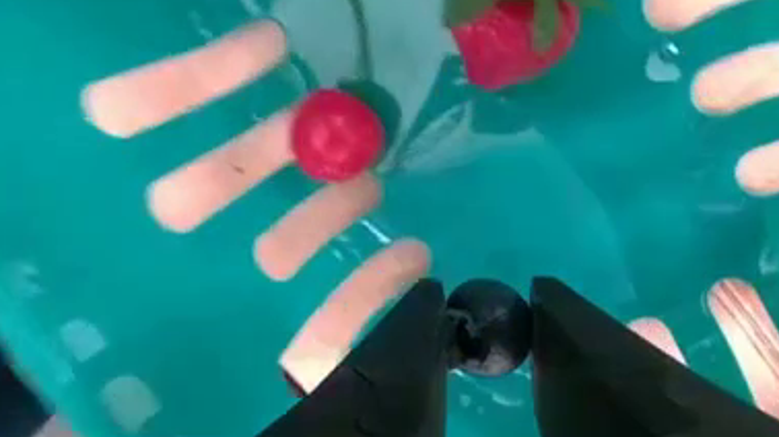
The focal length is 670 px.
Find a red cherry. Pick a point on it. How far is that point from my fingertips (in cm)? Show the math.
Where the fingertips would meet: pixel (495, 307), depth ≈ 10.9 cm
Red cherry: pixel (339, 130), depth ≈ 18.2 cm
Forward = object depth − fingertip depth = 18.2 − 10.9 = 7.3 cm
Right of the fingertips ≈ -3.5 cm
Down from the fingertips ≈ -3.5 cm
Straight-line distance = √(forward² + right² + down²) = √(7.3² + (-3.5)² + (-3.5)²) = 8.8 cm
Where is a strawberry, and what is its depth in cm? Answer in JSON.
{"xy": [516, 34], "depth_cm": 15.6}
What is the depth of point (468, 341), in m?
0.10
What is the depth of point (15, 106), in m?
0.14
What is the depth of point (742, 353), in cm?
19.0
